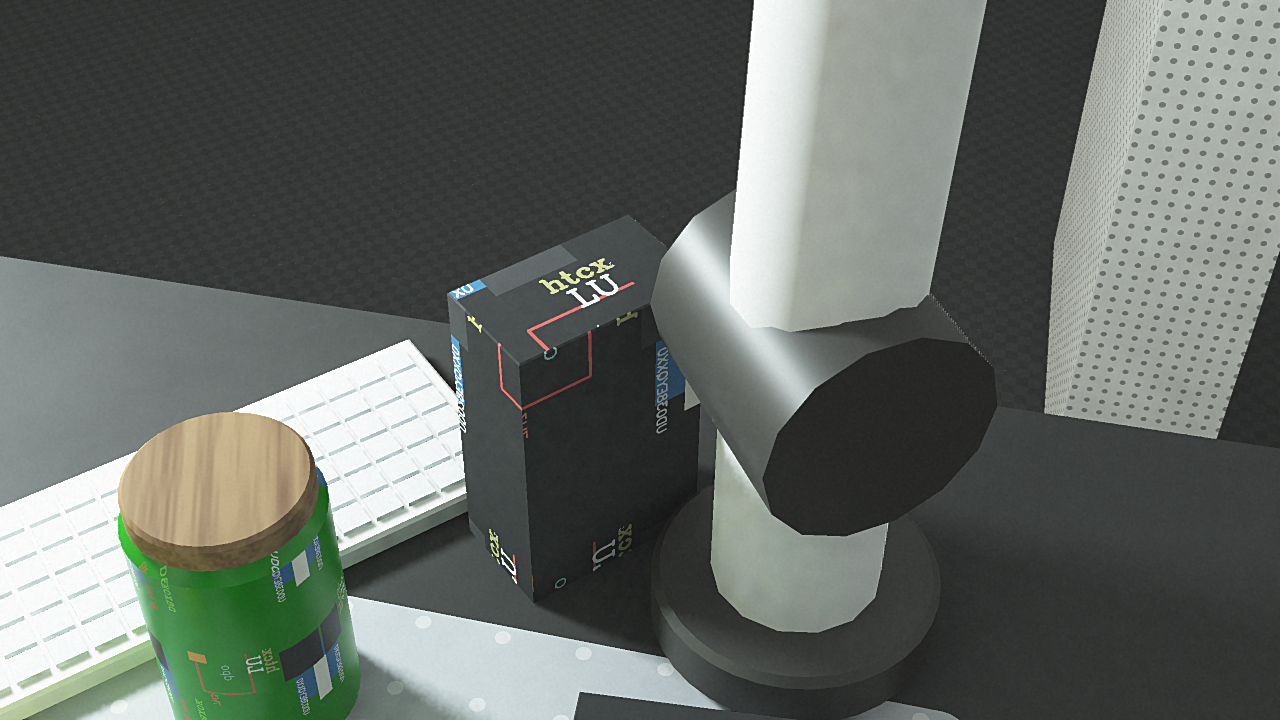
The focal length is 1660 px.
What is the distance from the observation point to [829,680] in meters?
0.767

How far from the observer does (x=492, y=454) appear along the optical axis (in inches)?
31.69

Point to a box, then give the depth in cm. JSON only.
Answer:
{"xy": [571, 408], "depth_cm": 77.2}

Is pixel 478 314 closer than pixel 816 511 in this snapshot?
No

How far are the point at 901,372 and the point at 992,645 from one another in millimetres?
228

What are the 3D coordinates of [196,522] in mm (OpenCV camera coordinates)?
(-182, 67, 680)

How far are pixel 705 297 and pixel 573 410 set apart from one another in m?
0.104

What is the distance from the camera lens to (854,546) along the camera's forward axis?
753mm

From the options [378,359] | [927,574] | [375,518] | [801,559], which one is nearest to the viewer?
[801,559]

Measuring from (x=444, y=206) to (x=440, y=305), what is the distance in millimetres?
240

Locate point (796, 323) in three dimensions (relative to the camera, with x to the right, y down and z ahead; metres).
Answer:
(0.062, -0.015, 0.661)

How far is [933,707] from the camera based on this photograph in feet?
2.615

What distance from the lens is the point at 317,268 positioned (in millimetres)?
2486

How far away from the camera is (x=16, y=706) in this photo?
78.1cm

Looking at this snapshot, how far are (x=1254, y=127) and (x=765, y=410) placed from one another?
120.2 centimetres

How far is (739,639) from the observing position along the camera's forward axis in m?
0.783

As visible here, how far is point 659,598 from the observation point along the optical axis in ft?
2.639
